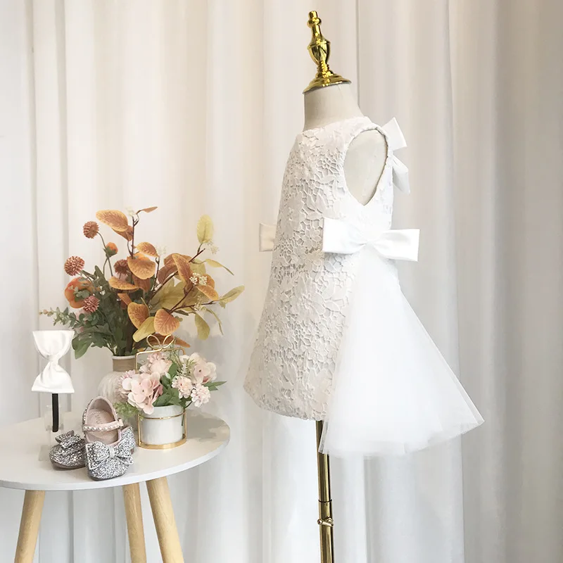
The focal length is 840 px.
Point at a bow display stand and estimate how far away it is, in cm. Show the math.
Position in the image: (53, 381)
Opposite edges: (46, 459), (54, 330)
Span in pixels = sqrt((54 - 46)^2 + (459 - 330)^2) = 129 px
True span ≈ 20.5 cm
Distance = focal length * true span / span in pixels = 840 * 20.5 / 129 = 133.5 cm
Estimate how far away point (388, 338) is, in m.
1.116
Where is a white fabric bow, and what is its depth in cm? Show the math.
Position in the image: (379, 241)
Opposite edges: (322, 234), (417, 246)
Span in pixels = sqrt((417 - 322)^2 + (246 - 234)^2) = 96 px
True span ≈ 13.1 cm
Distance = focal length * true span / span in pixels = 840 * 13.1 / 96 = 114.6 cm
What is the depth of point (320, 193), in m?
1.151
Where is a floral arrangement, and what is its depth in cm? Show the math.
Position in the image: (138, 288)
Opposite edges: (41, 312), (230, 270)
Span in pixels = sqrt((230 - 41)^2 + (312 - 270)^2) = 194 px
True span ≈ 33.5 cm
Distance = focal length * true span / span in pixels = 840 * 33.5 / 194 = 145.1 cm
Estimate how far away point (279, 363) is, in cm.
116.3
